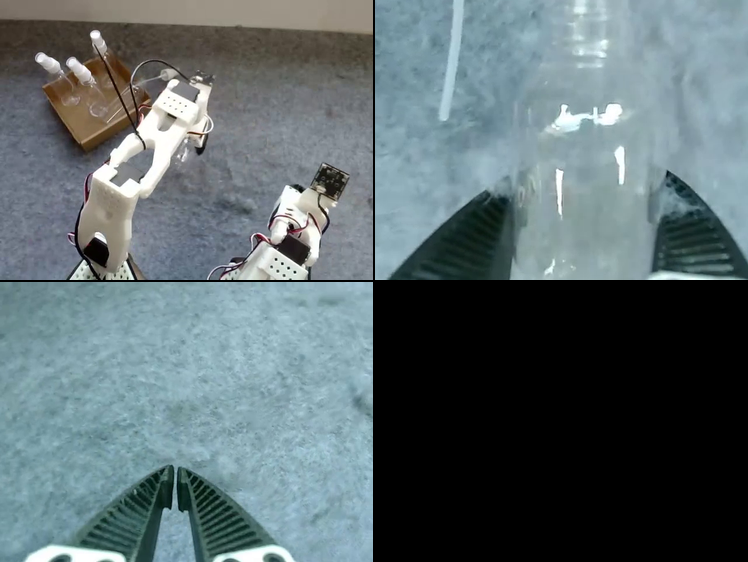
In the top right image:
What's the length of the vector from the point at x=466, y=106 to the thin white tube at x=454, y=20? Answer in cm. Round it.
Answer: 3 cm
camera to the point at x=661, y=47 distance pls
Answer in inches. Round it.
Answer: 5 in
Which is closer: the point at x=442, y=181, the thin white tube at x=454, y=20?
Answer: the thin white tube at x=454, y=20
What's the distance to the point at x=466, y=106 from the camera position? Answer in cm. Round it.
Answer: 14 cm
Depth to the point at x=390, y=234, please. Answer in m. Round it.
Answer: 0.17 m
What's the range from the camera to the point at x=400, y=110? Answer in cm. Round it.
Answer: 14 cm
